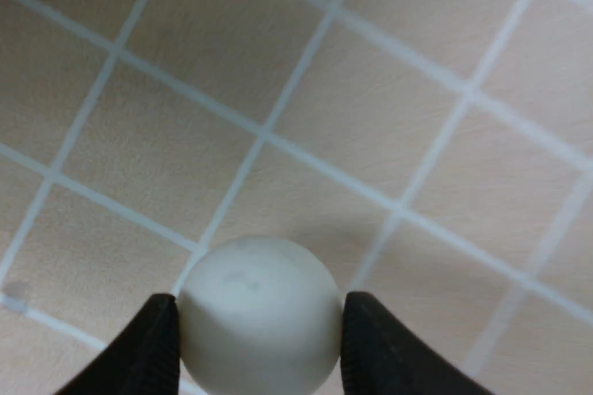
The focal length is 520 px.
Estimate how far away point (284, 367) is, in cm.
10.3
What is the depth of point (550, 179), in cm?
17.0
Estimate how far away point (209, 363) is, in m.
0.106
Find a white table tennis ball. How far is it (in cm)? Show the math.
Position in the image: (259, 303)
Edge pixels: (179, 315), (341, 315)
Span in pixels = 341 - 179 = 162 px
Physical span ~ 3.4 cm
Depth = focal length * physical span / span in pixels = 520 * 3.4 / 162 = 10.9 cm
